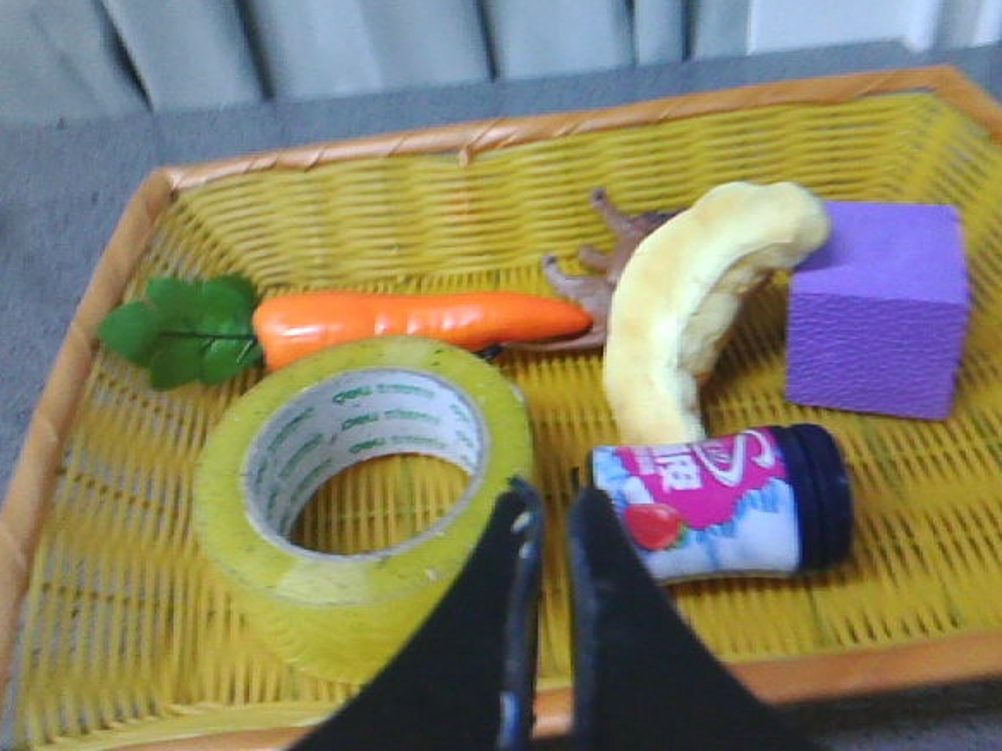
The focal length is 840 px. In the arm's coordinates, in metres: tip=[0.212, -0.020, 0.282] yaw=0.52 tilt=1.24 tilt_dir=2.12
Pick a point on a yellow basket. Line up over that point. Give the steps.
Yellow basket: pixel (963, 583)
Going straight down, the gripper lands: below the picture
Error right in the picture ≈ 0.120 m
Error up in the picture ≈ 0.086 m
Picture right, in the arm's axes = (cos(yaw), sin(yaw)) = (cos(0.52), sin(0.52)) = (0.868, 0.497)
Picture up, in the arm's axes = (-sin(yaw), cos(yaw)) = (-0.497, 0.868)
Move = error right × picture right + error up × picture up = 0.120 × (0.868, 0.497) + 0.086 × (-0.497, 0.868) = (0.061, 0.134) m
New position = tip + move = (0.212, -0.020) + (0.061, 0.134) = (0.273, 0.114) m
Distance to move = √(0.061² + 0.134²) = 0.147 m
Lined up before moving (within 0.02 m)? 0.147 ≥ 0.02, so no
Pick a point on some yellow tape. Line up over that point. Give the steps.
Yellow tape: pixel (356, 402)
Going straight down, the gripper lands: below the picture
Error right in the picture ≈ -0.084 m
Error up in the picture ≈ 0.157 m
Picture right, in the arm's axes = (cos(yaw), sin(yaw)) = (cos(0.52), sin(0.52)) = (0.868, 0.497)
Picture up, in the arm's axes = (-sin(yaw), cos(yaw)) = (-0.497, 0.868)
Move = error right × picture right + error up × picture up = -0.084 × (0.868, 0.497) + 0.157 × (-0.497, 0.868) = (-0.151, 0.095) m
New position = tip + move = (0.212, -0.020) + (-0.151, 0.095) = (0.061, 0.075) m
Distance to move = √((-0.151)² + 0.095²) = 0.178 m
Lined up before moving (within 0.02 m)? 0.178 ≥ 0.02, so no
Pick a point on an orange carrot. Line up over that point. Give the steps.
Orange carrot: pixel (294, 325)
Going straight down, the gripper lands: below the picture
Error right in the picture ≈ -0.115 m
Error up in the picture ≈ 0.203 m
Picture right, in the arm's axes = (cos(yaw), sin(yaw)) = (cos(0.52), sin(0.52)) = (0.868, 0.497)
Picture up, in the arm's axes = (-sin(yaw), cos(yaw)) = (-0.497, 0.868)
Move = error right × picture right + error up × picture up = -0.115 × (0.868, 0.497) + 0.203 × (-0.497, 0.868) = (-0.201, 0.119) m
New position = tip + move = (0.212, -0.020) + (-0.201, 0.119) = (0.011, 0.099) m
Distance to move = √((-0.201)² + 0.119²) = 0.234 m
Lined up before moving (within 0.02 m)? 0.234 ≥ 0.02, so no
